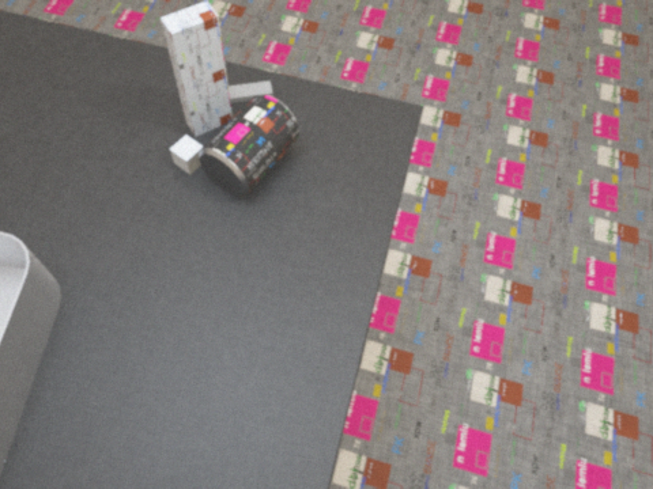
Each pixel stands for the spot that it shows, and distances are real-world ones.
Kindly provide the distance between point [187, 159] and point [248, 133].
8.9 centimeters.

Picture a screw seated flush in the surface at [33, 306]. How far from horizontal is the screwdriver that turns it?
0 deg.

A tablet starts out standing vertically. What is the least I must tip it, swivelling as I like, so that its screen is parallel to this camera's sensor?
62 deg.

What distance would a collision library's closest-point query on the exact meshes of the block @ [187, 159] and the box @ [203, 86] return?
2.1 centimeters.

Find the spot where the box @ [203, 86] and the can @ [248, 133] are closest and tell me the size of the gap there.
2.6 centimeters.

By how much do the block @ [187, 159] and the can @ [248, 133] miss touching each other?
1.4 centimeters.

